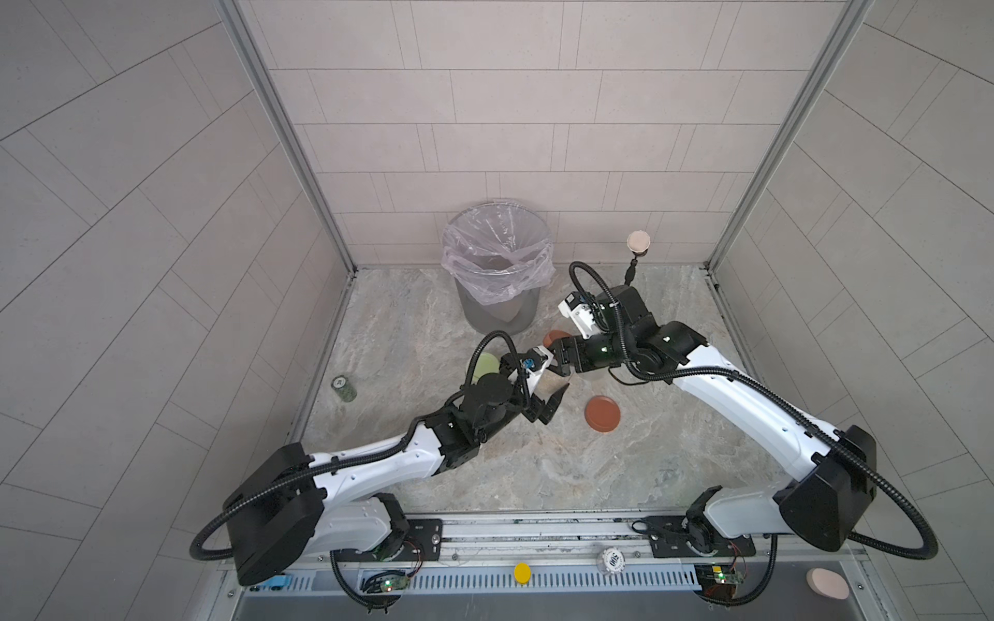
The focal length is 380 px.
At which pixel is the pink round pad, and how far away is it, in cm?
(816, 578), 68.1 cm
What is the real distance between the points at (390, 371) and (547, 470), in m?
0.462
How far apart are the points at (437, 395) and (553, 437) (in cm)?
30.0
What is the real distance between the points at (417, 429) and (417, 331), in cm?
52.6
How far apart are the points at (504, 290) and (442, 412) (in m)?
0.336
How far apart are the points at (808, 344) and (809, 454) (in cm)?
56.0
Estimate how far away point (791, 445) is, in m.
0.428
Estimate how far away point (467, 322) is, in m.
1.079
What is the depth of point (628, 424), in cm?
89.9
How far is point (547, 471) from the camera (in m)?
0.829
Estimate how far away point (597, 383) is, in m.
0.964
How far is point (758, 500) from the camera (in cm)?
53.2
